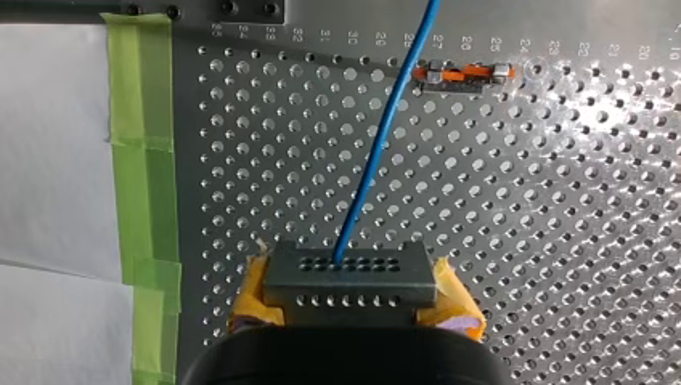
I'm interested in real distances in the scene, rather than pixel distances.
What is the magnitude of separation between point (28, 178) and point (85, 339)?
5.85 inches

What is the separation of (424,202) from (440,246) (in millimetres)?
37

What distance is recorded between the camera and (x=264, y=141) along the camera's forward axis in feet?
1.22

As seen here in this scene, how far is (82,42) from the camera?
0.37 meters

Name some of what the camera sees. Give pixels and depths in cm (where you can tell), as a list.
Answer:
- perforated plate [562,241]: 36.9 cm
- grey connector [350,268]
- orange-tipped clip [464,74]: 19.5 cm

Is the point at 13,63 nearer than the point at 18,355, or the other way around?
the point at 13,63

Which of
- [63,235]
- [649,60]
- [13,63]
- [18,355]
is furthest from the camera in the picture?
[18,355]

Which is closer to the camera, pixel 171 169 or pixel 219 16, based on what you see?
pixel 219 16

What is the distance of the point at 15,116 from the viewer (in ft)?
1.27

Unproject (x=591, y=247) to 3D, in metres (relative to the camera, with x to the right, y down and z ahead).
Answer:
(0.189, 0.032, 0.368)

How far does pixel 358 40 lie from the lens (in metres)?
0.35

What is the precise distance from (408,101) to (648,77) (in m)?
0.16

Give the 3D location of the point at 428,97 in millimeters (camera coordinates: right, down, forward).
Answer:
(62, -79, 351)

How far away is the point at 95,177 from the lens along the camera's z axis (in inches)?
15.42

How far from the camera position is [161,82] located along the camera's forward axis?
36.7 centimetres

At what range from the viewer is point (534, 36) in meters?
0.34

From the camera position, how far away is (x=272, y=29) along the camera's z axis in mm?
350

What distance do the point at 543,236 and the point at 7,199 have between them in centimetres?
43.7
